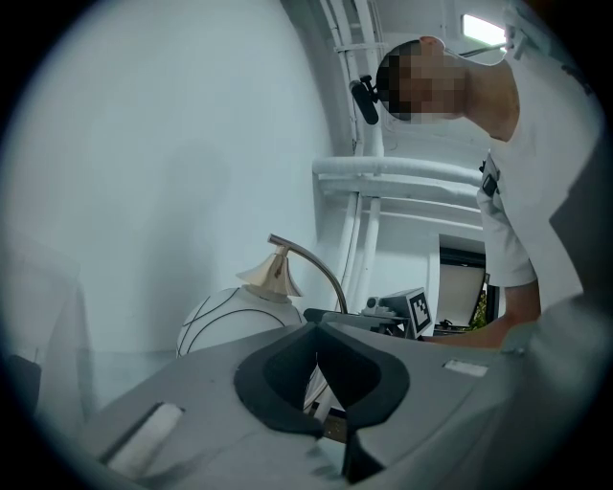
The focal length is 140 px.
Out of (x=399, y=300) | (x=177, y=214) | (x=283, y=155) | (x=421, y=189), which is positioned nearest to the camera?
(x=399, y=300)

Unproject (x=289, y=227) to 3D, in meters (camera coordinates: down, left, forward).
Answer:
(-0.111, 0.122, 0.955)

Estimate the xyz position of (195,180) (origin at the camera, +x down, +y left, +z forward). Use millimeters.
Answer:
(-208, 366, 381)

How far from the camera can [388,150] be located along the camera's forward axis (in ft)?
4.789

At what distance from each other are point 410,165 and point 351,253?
2.632 ft

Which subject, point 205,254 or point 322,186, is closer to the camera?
point 205,254

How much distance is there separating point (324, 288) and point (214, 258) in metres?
0.966

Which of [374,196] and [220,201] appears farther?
[374,196]

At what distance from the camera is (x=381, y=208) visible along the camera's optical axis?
1.335 m

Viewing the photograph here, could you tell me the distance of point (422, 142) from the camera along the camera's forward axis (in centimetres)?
134.2

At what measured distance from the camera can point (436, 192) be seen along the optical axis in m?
0.909

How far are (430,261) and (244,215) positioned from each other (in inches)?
58.00

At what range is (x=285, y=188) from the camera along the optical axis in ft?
2.776

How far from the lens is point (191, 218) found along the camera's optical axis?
39.2 centimetres

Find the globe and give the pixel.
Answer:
(215, 321)

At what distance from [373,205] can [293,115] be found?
93.1cm

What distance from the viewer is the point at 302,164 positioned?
3.173ft

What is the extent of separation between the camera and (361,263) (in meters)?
1.046
